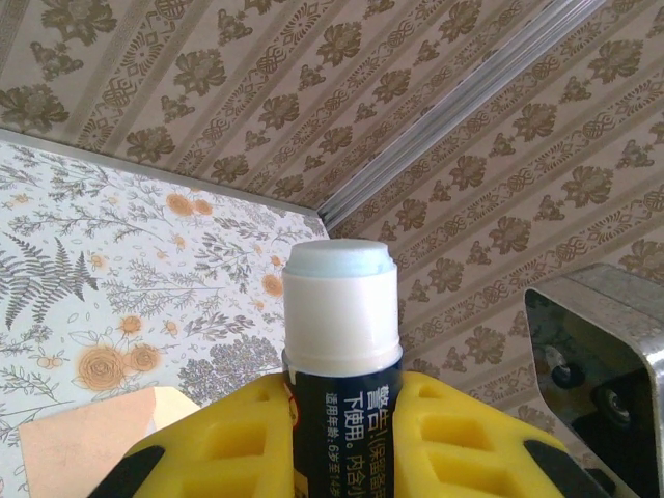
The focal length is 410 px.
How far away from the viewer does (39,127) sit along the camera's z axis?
488mm

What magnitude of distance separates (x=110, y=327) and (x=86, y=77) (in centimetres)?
28.9

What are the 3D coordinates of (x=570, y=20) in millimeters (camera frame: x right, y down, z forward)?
(381, -373, 650)

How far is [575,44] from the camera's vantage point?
0.651m

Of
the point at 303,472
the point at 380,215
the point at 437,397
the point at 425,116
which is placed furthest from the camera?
the point at 380,215

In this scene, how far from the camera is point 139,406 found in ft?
1.265

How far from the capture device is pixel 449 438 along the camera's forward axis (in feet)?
0.226

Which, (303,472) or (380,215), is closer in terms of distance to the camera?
(303,472)

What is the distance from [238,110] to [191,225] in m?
0.182

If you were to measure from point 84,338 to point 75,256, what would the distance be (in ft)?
0.310

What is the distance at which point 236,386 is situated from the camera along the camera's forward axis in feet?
1.569

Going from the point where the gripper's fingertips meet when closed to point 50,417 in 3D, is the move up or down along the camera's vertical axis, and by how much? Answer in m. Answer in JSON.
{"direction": "down", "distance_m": 0.105}

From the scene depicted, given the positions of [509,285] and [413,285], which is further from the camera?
[413,285]

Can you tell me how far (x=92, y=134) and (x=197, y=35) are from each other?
0.632 feet

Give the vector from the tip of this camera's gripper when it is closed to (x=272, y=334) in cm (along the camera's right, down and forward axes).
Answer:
(-9.1, 8.5, 47.5)

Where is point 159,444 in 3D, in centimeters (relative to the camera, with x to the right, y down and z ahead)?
(-2.9, 3.2, 6.5)

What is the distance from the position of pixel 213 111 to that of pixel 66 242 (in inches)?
10.41

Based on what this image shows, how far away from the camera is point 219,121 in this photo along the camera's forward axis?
59.5 centimetres

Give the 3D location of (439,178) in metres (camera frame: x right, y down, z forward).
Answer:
(0.200, -0.136, 0.778)

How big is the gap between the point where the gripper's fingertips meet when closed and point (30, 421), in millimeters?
352

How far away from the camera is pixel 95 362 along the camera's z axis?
381mm

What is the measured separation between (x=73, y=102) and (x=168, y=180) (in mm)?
161

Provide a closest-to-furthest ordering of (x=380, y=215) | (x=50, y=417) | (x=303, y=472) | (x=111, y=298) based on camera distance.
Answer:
1. (x=303, y=472)
2. (x=50, y=417)
3. (x=111, y=298)
4. (x=380, y=215)

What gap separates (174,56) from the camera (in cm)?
48.5

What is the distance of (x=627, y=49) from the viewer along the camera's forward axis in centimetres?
60.7

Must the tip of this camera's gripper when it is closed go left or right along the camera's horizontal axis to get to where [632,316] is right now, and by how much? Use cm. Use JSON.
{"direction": "right", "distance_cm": 6.7}
